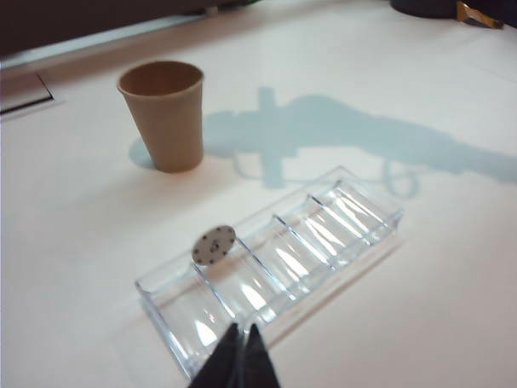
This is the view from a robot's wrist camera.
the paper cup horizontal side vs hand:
Left
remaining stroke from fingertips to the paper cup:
0.26m
